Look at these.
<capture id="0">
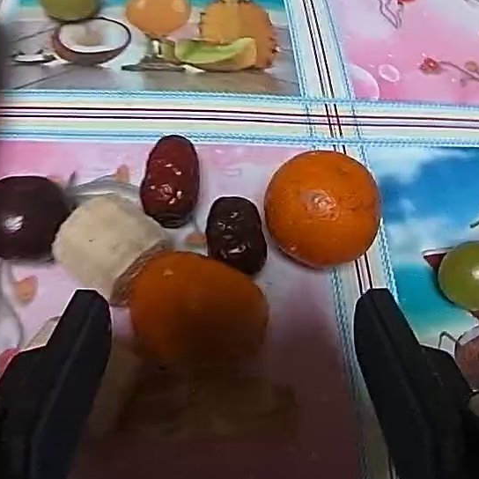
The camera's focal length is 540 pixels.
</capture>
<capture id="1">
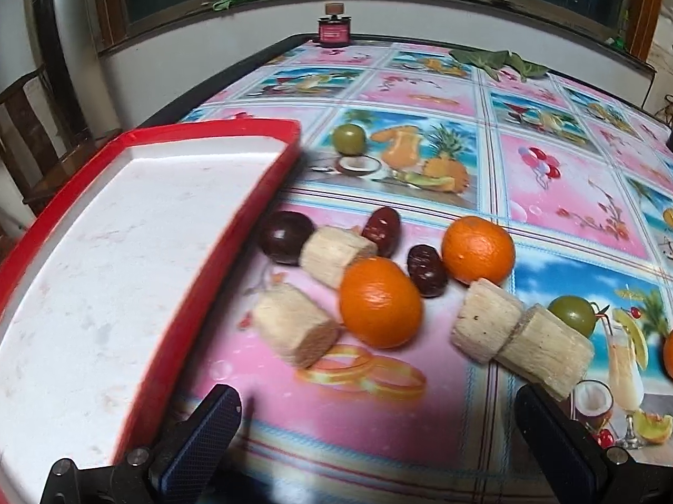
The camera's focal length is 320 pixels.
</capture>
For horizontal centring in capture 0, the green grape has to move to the left.
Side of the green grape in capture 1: right.
